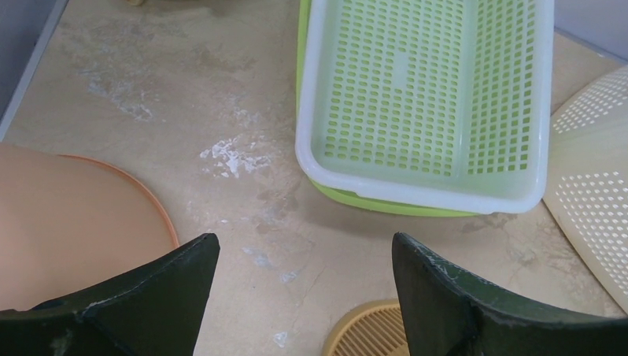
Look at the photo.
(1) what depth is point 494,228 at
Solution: about 17.7 inches
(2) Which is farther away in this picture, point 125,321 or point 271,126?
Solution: point 271,126
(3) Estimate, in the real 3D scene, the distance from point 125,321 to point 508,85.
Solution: about 17.5 inches
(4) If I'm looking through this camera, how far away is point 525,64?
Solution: about 14.9 inches
